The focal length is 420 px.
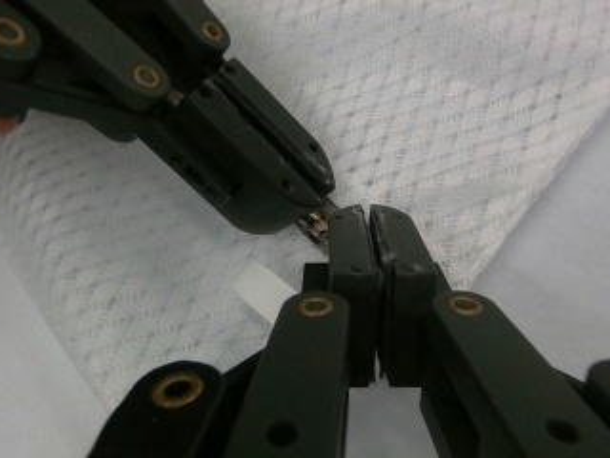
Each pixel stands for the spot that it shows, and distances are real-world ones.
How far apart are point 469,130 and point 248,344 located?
8.6cm

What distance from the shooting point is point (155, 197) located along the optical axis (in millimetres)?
137

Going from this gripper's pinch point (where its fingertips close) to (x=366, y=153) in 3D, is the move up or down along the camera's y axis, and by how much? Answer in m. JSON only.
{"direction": "up", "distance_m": 0.031}

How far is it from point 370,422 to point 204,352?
4.7 cm

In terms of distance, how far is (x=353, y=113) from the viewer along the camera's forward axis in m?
0.132

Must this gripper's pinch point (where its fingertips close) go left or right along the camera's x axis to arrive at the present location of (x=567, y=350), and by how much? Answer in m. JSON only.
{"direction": "right", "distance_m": 0.044}

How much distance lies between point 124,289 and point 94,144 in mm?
51

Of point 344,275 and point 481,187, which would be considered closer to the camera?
point 344,275

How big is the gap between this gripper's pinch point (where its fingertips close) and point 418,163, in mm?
32

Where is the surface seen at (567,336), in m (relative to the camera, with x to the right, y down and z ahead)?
(0.064, 0.026, 0.095)

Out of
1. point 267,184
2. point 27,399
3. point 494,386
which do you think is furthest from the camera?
point 27,399

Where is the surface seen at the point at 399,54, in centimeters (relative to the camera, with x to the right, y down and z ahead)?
(3.2, -5.8, 13.5)

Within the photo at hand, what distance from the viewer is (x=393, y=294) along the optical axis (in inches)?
2.91

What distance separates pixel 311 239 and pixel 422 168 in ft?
0.126

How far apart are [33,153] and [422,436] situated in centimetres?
14.8

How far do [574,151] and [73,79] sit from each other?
12.4 centimetres

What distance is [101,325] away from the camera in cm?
12.4

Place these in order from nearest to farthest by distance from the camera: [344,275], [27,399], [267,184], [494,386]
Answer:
[494,386], [344,275], [267,184], [27,399]

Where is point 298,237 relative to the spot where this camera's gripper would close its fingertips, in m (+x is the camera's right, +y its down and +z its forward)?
(-0.021, -0.006, 0.008)

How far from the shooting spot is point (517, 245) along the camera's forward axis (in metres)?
0.105

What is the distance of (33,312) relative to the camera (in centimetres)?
13.4

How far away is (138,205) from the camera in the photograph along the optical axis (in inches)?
5.39

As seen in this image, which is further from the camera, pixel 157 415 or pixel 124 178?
pixel 124 178

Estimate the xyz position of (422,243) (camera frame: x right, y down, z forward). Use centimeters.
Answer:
(2.4, 0.3, 8.3)

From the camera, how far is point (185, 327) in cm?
12.0

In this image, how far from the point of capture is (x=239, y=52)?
5.86 inches

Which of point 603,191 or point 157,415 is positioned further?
point 603,191
